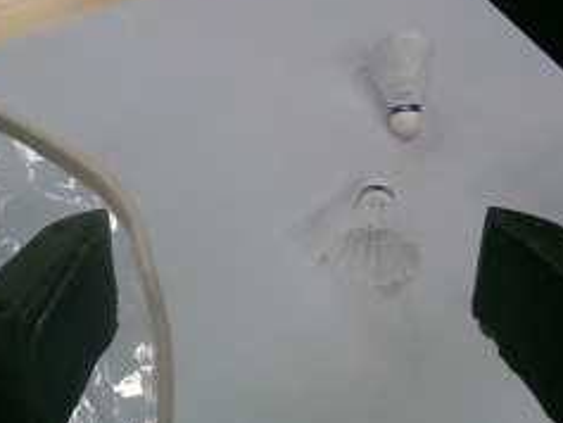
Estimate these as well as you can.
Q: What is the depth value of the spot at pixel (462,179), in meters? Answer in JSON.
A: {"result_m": 0.455}
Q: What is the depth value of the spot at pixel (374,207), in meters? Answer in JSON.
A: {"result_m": 0.394}
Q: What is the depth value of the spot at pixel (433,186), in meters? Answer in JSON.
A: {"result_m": 0.443}
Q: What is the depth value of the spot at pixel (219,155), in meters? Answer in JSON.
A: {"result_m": 0.393}
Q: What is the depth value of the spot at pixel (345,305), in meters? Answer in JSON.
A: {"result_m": 0.372}
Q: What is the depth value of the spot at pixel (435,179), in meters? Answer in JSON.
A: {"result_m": 0.447}
